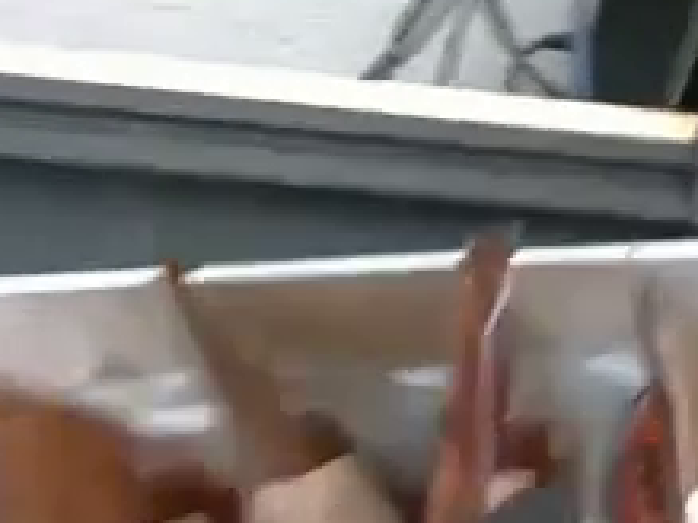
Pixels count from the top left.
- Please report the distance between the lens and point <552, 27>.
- 0.907 metres
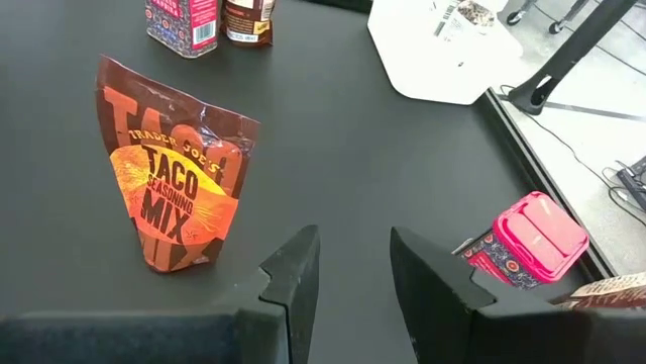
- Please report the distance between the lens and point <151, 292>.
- 0.204 metres
